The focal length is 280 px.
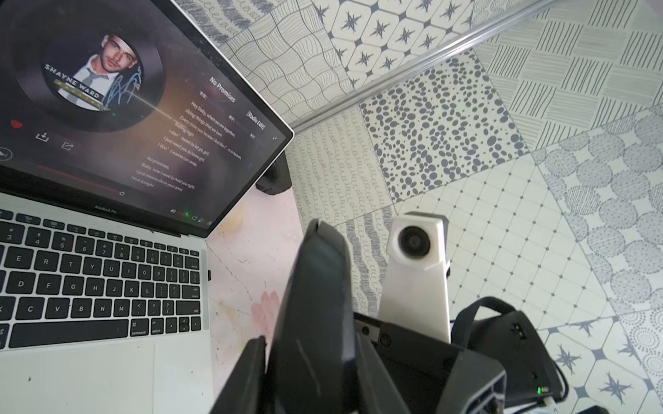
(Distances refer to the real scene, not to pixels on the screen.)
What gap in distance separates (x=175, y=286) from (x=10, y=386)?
165mm

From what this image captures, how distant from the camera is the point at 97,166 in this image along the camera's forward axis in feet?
0.841

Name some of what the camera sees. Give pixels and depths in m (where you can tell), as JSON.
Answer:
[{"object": "wireless mouse receiver", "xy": [208, 273], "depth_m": 0.412}, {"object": "laptop", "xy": [60, 385], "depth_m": 0.218}, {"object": "black oval mouse", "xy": [318, 297]}]

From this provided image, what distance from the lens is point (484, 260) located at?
0.738 m

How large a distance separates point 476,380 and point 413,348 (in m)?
0.046

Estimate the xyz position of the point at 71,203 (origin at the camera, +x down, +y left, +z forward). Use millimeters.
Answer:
(-3, 263, 262)

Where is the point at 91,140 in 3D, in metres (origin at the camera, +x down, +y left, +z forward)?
(-0.057, 0.221, 0.239)

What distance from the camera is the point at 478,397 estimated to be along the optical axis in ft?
0.466

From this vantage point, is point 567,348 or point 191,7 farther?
point 567,348

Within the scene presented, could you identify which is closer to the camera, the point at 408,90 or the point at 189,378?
the point at 189,378

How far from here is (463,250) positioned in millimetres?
759

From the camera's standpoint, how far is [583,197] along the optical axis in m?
0.690

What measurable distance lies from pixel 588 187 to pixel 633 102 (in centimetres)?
19.8

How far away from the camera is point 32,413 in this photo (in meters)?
0.199

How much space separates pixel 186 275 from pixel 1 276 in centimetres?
18.4

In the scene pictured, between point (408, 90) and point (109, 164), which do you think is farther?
point (408, 90)

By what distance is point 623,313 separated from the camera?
2.123 feet

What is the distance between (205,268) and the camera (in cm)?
40.7
